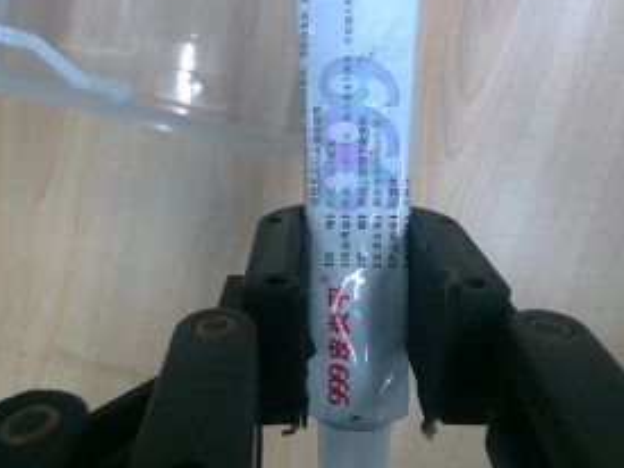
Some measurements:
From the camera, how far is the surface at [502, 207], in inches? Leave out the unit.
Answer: 10.4
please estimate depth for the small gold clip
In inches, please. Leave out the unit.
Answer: Not visible
